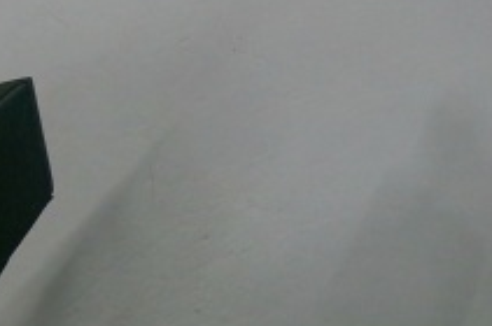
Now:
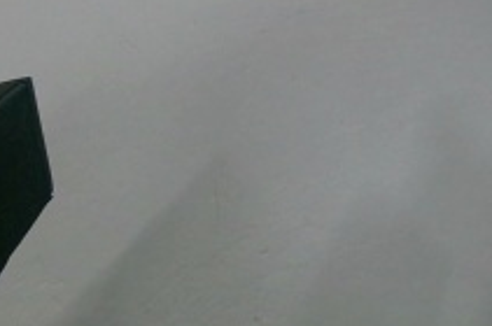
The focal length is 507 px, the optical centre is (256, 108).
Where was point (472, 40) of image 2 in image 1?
[421, 7]
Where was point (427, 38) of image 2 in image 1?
[375, 5]
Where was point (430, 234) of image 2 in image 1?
[380, 210]
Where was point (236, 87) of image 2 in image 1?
[173, 61]
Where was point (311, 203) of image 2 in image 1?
[255, 183]
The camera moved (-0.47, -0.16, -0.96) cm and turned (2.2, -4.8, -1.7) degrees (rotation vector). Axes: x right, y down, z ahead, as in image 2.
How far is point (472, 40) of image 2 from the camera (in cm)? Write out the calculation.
Match in image 1: (421, 7)
Lens distortion: small
With the camera's turn undone = (421, 7) rotated by (-2.2, 4.8, 1.7) degrees = (471, 30)
Disparity in y = 30 - 40 = -10 px
Pixels from centre = 30 - 108 = -78 px
Depth = (focal length * move down - pixels from centre * move ahead) / disparity = (507 * (-0.16) - (-78) * (-0.96)) / (-10) = (-81.12 - 74.88) / (-10) = -156 / (-10) = 15.6 cm
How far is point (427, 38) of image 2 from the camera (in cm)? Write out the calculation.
Match in image 1: (375, 5)
Lens distortion: small
With the camera's turn undone = (375, 5) rotated by (-2.2, 4.8, 1.7) degrees = (423, 27)
Disparity in y = 27 - 38 = -11 px
Pixels from centre = 27 - 108 = -81 px
Depth = (focal length * move down - pixels from centre * move ahead) / disparity = (507 * (-0.16) - (-81) * (-0.96)) / (-11) = (-81.12 - 77.76) / (-11) = -158.88 / (-11) = 14.4 cm
